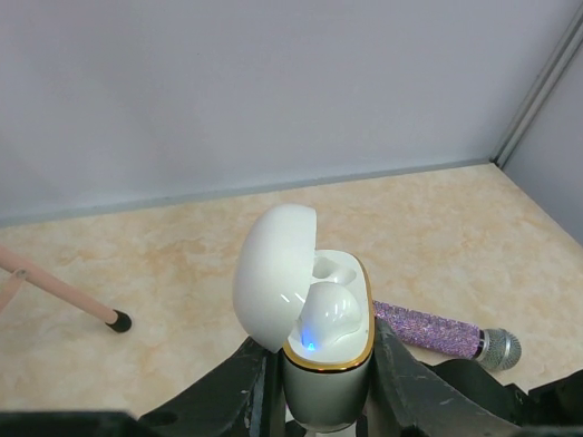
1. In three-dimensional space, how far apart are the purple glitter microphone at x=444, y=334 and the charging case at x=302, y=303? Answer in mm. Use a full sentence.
Taking depth into account, the purple glitter microphone at x=444, y=334 and the charging case at x=302, y=303 are 483 millimeters apart.
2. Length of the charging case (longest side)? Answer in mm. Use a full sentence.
The real-world length of the charging case comes to approximately 52 millimeters.
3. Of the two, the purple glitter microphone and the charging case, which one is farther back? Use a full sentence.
Checking the purple glitter microphone against the charging case, the farther from the camera turns out to be the purple glitter microphone.
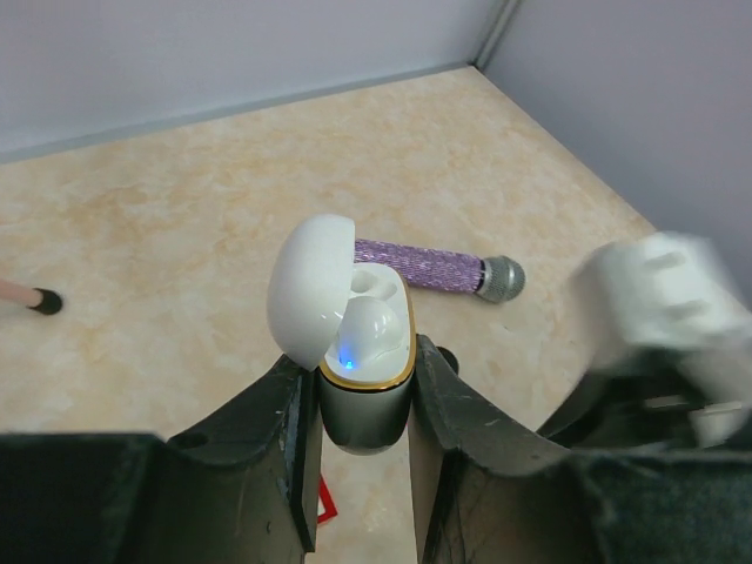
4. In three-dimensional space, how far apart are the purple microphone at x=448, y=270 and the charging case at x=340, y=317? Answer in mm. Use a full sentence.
Taking depth into account, the purple microphone at x=448, y=270 and the charging case at x=340, y=317 are 427 millimeters apart.
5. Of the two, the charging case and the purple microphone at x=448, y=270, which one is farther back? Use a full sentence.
Checking the charging case against the purple microphone at x=448, y=270, the farther from the camera turns out to be the purple microphone.
